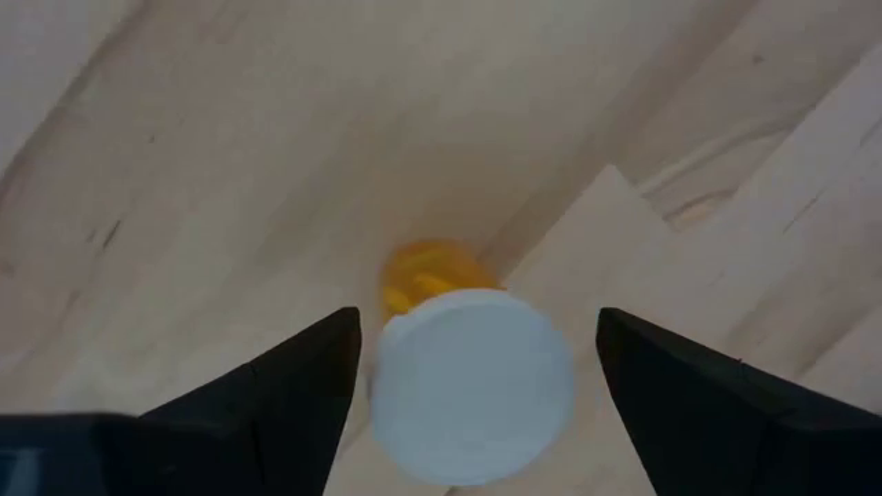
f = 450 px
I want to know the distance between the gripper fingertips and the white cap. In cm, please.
1.9 cm.
